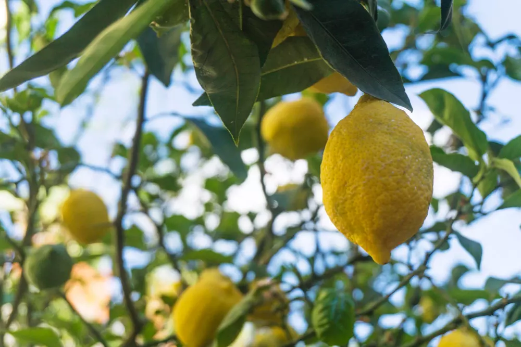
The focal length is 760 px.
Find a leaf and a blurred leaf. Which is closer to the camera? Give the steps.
Leaf: pixel (288, 69), depth ≈ 51.2 cm
Blurred leaf: pixel (456, 120), depth ≈ 58.6 cm
Comparison: 51.2 < 58.6
Closer: leaf
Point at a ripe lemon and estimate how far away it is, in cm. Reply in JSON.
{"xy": [376, 177], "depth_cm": 45.6}
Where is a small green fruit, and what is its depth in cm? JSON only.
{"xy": [48, 266], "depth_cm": 70.4}
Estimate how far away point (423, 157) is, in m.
0.469
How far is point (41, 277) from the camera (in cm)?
70.6
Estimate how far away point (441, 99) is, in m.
0.581
